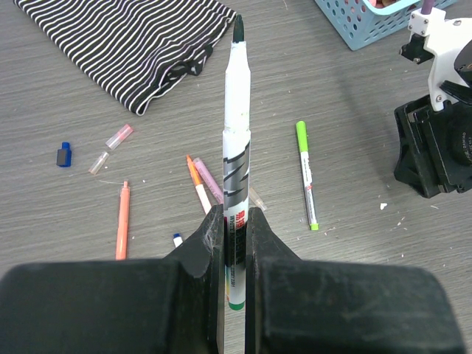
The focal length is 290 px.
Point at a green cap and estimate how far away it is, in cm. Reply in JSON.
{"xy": [302, 137], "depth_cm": 37.5}
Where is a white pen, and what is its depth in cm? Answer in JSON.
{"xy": [236, 147], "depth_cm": 9.9}
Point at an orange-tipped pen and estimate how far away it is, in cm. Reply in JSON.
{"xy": [196, 183], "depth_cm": 36.5}
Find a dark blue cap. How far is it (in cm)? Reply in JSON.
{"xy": [63, 155], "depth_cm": 37.5}
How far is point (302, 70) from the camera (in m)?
0.41
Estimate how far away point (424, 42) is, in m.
0.25
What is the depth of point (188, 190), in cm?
37.1
